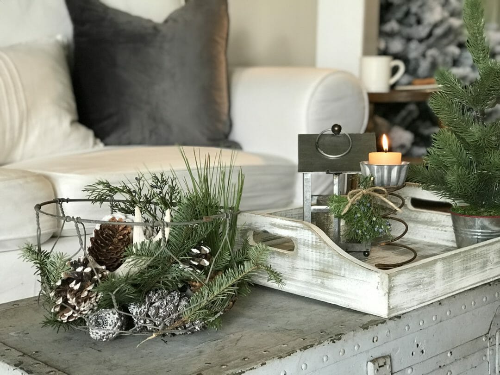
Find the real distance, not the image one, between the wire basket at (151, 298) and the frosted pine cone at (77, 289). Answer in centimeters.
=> 9 cm or so.
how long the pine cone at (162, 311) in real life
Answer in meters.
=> 0.10 m or so.
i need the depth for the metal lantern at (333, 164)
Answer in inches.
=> The depth is 58 in.
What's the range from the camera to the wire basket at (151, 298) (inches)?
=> Its depth is about 48 in.
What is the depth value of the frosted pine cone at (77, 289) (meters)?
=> Maybe 1.20 m.
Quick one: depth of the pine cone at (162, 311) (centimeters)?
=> Around 120 cm.
